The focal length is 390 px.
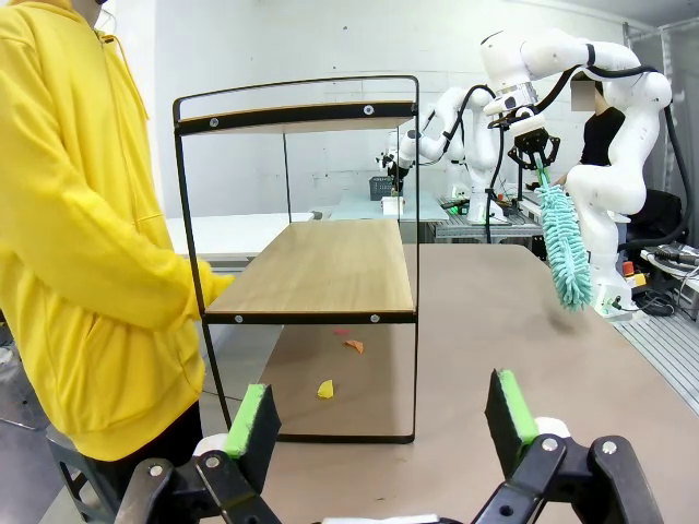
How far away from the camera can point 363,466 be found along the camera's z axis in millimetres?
371

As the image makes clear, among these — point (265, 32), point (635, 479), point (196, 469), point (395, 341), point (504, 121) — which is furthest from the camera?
point (265, 32)

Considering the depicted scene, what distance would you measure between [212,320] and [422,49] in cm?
356.1

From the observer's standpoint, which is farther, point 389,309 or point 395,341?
point 395,341

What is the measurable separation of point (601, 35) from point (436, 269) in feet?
12.797

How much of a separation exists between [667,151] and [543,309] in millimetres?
3173

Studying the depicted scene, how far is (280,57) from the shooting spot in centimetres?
317.0

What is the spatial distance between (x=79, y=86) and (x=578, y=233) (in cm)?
78.8

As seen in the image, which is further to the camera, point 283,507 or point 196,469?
point 283,507

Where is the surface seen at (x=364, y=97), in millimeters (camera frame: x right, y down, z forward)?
(58, -1670, 3299)

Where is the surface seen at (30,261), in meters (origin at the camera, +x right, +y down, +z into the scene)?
(-0.334, -0.021, 0.303)

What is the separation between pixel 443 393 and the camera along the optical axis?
1.572 ft

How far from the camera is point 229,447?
10.1 cm

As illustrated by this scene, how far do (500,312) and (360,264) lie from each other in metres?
0.350

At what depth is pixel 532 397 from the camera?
45.0cm

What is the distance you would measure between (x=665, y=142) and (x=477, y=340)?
339.8cm

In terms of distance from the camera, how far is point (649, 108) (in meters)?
0.703

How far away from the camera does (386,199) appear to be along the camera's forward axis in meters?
2.181

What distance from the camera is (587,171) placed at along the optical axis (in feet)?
2.889

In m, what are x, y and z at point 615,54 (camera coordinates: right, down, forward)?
(0.567, -0.503, 0.630)

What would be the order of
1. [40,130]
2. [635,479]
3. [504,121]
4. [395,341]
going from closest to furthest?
[635,479], [40,130], [395,341], [504,121]

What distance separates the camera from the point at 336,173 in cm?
358.3

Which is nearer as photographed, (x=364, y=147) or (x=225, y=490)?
(x=225, y=490)
